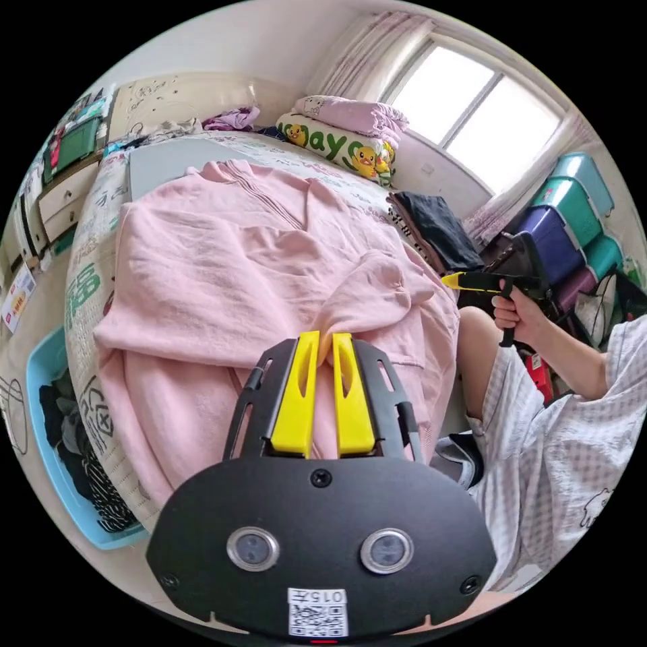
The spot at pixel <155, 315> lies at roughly 0.14 m from the camera.
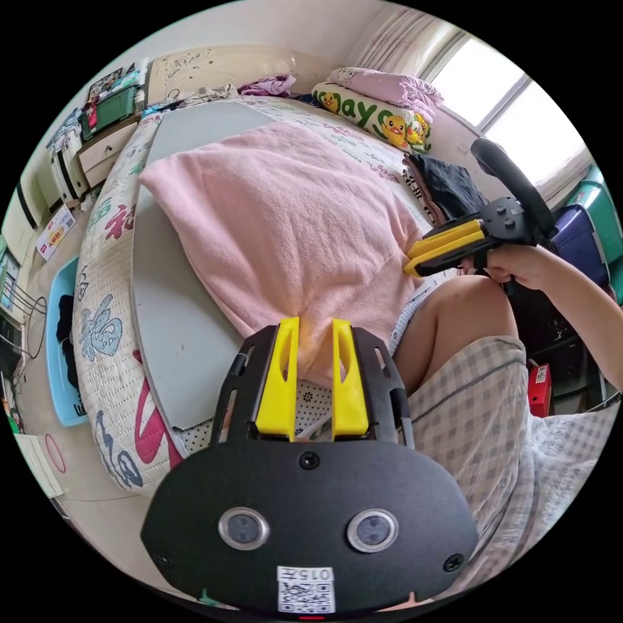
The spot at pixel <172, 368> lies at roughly 0.14 m from the camera.
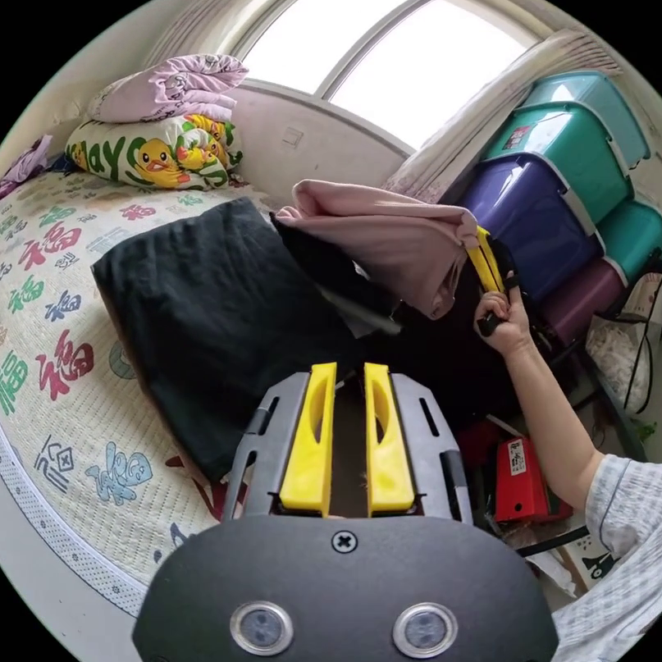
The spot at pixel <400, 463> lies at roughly 0.06 m from the camera.
